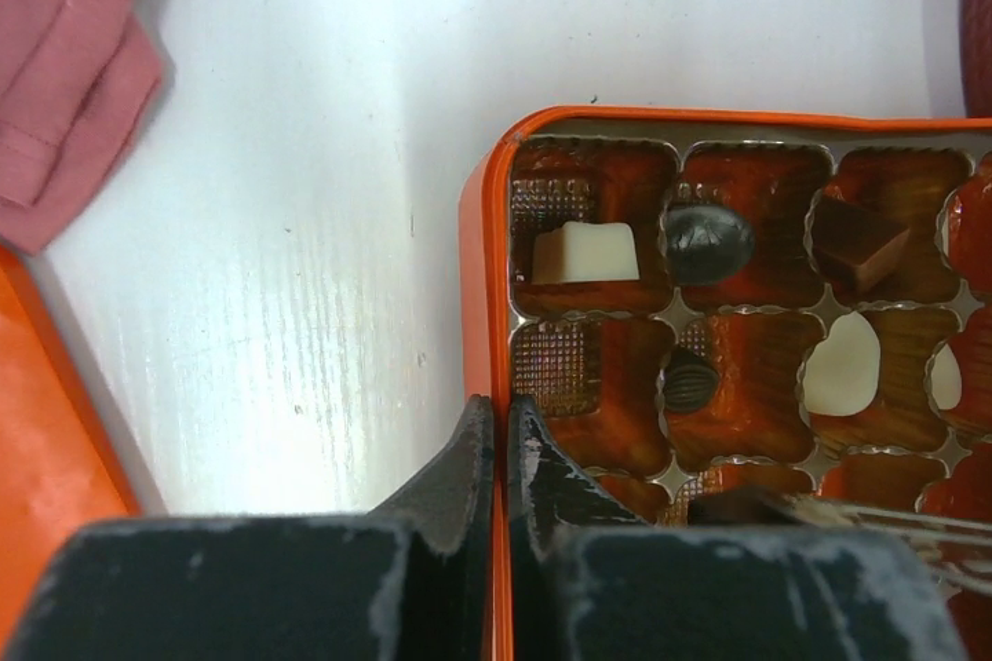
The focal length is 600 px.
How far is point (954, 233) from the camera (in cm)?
18.6
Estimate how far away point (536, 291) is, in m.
0.17
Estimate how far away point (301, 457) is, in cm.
19.6
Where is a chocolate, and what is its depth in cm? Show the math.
Location: (857, 240)
Opposite edges: (812, 231), (896, 265)
Size in pixels = sqrt((896 - 812)^2 + (265 - 231)^2) = 91 px
True size: about 2.8 cm
Depth = focal length * true size / size in pixels = 600 * 2.8 / 91 = 18.5 cm
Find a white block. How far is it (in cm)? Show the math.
Location: (586, 254)
Opposite edges: (534, 254), (634, 249)
Size in pixels = sqrt((634 - 534)^2 + (254 - 249)^2) = 100 px
True size: about 2.9 cm
Depth = focal length * true size / size in pixels = 600 * 2.9 / 100 = 17.4 cm
